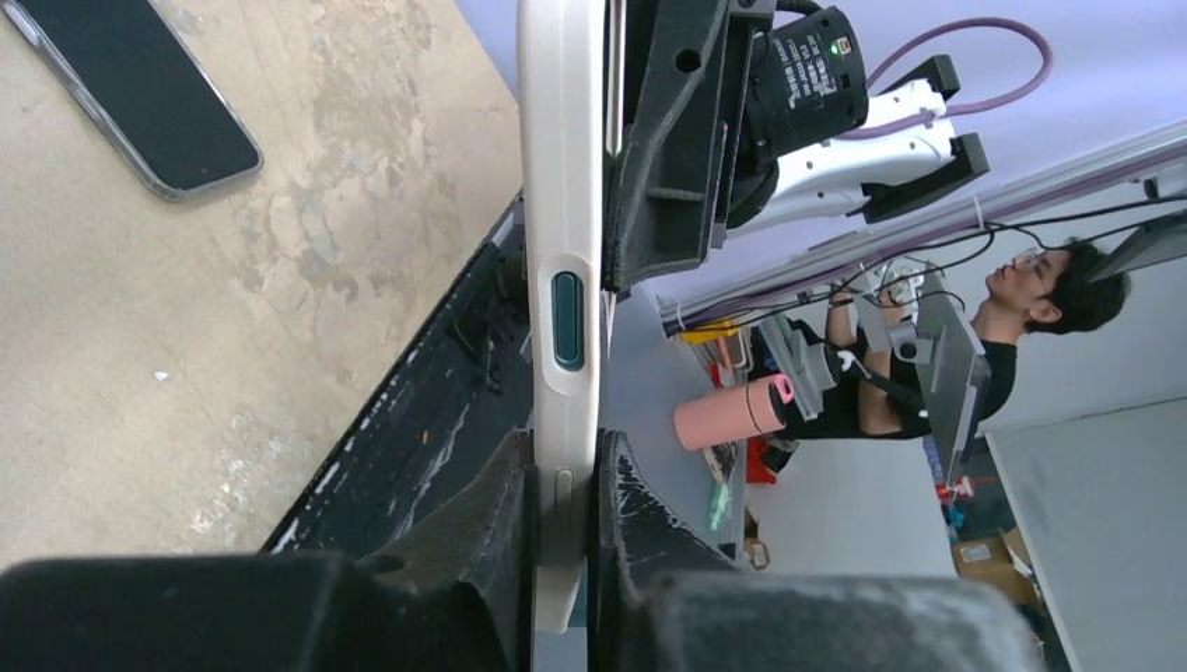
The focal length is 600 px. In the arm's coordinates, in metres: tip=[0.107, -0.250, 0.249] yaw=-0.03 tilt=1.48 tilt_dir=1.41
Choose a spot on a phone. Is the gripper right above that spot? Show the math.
Phone: at (116, 56)
Where the gripper would land: (115, 569)
Error right in the image ≈ -0.102 m
Error up in the image ≈ 0.242 m
Image right, in the arm's axes = (cos(yaw), sin(yaw)) = (cos(-0.03), sin(-0.03)) = (1.000, -0.030)
Image up, in the arm's axes = (-sin(yaw), cos(yaw)) = (0.030, 1.000)
Move = error right · image right + error up · image up = -0.102 · (1.000, -0.030) + 0.242 · (0.030, 1.000) = (-0.095, 0.245) m
New position = tip + move = (0.107, -0.250) + (-0.095, 0.245) = (0.012, -0.005) m
Distance to move = √((-0.095)² + 0.245²) = 0.263 m
Lined up (within 0.02 m)? 0.263 ≥ 0.02, so no
